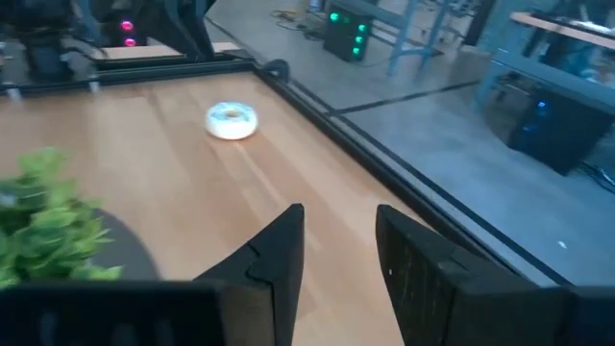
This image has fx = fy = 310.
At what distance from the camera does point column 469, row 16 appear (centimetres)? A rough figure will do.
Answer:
Around 437 centimetres.
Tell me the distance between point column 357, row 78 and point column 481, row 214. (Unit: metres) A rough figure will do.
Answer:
Somewhere around 1.97 metres.
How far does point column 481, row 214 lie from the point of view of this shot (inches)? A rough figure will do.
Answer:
Maybe 71 inches.
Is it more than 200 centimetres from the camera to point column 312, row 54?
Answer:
Yes.
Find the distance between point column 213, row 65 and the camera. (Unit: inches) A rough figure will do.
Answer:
Close to 26 inches.
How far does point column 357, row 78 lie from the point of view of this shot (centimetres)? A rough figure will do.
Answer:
Close to 327 centimetres.
